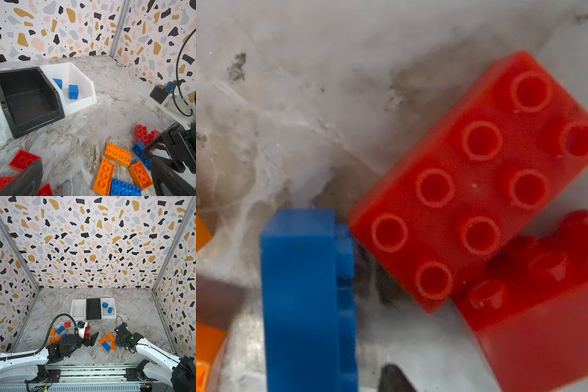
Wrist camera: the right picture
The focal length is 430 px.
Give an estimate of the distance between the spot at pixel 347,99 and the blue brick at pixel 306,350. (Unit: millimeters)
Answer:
about 69 mm
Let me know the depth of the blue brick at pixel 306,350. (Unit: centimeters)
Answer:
about 11.4 cm
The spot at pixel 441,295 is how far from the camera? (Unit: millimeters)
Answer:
about 122 mm
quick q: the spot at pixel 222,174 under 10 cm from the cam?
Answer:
no
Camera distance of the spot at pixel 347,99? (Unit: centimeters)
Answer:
about 13.5 cm
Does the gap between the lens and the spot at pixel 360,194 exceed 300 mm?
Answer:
no
